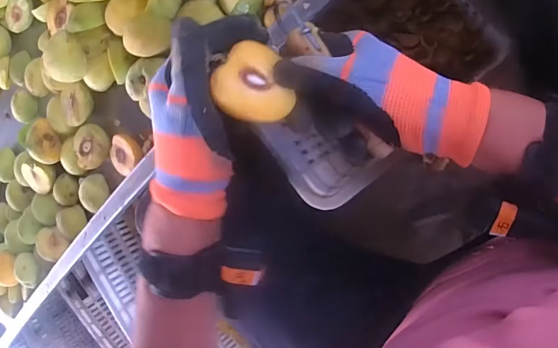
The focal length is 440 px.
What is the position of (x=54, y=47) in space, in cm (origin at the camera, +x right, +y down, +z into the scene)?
(-27.0, -14.9, 45.6)

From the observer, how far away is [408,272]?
42.1cm

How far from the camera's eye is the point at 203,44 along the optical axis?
0.920 ft

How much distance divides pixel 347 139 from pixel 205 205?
11.4cm

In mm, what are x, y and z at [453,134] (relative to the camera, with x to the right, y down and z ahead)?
(115, -26, 271)

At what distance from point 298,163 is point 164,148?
1.157ft

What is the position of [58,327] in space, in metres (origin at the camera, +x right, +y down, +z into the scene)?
(-0.697, 0.479, 1.185)

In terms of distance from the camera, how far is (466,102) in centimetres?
26.0

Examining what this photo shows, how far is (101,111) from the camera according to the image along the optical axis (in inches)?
22.82

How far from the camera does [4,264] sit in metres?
0.673

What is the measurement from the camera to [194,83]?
0.278 meters

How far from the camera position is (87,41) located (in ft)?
1.558

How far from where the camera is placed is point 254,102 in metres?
0.302

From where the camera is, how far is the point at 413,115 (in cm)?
27.0
